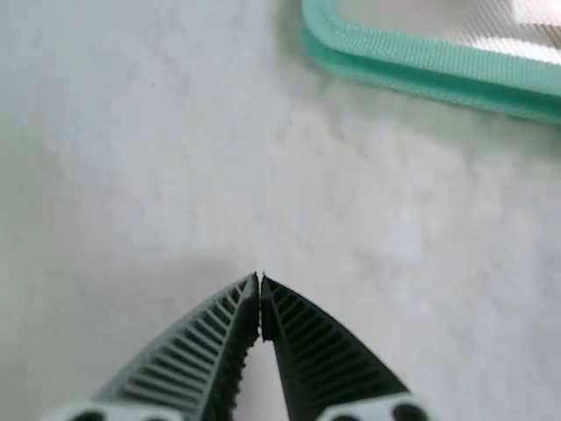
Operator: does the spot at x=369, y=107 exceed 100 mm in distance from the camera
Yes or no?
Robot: Yes.
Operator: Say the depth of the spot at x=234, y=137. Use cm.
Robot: 17.4 cm.
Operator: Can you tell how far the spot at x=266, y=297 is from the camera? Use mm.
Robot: 123 mm.
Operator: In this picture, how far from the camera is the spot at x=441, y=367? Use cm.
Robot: 15.3 cm.
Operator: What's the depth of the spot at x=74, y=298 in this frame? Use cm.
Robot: 16.4 cm.
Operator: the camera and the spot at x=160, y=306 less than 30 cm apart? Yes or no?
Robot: Yes.
